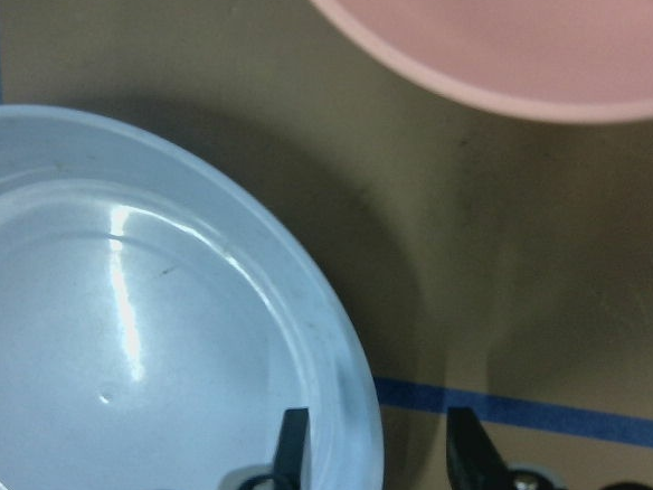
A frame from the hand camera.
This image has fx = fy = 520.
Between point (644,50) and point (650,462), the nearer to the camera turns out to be point (644,50).
